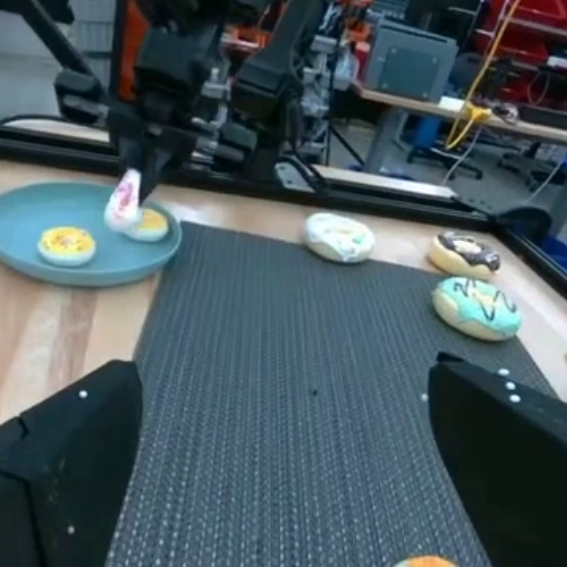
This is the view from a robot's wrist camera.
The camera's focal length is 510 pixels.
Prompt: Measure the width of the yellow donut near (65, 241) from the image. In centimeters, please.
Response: About 4.6 cm

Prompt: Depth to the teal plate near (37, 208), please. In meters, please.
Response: About 0.517 m

